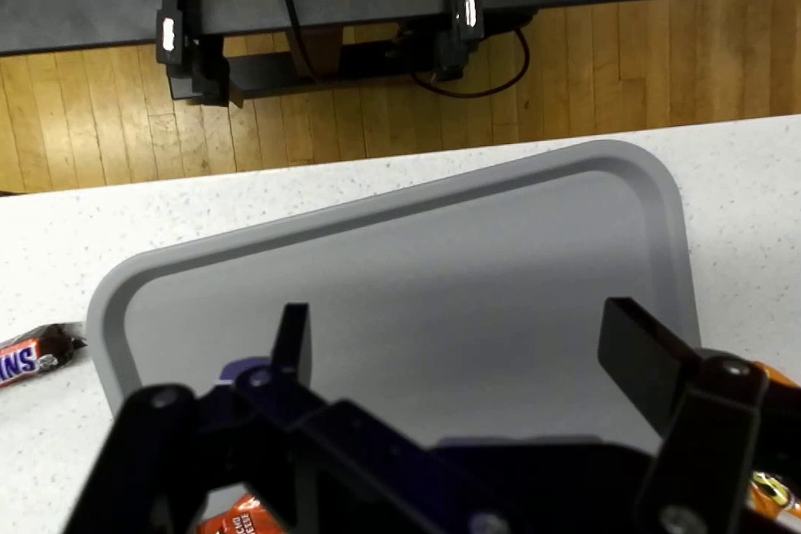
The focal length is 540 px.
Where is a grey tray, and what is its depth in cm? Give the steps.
Location: (456, 271)
Opposite edges: (101, 283), (693, 297)
Size in the image = √((693 − 101)² + (297 − 283)²) = 592 px
Actual size ≈ 40.3 cm
Distance from the camera = focal length × actual size / size in the image = 540 × 40.3 / 592 = 36.8 cm
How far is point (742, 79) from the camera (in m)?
1.241
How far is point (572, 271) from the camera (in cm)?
38.6
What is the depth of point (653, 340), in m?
0.129
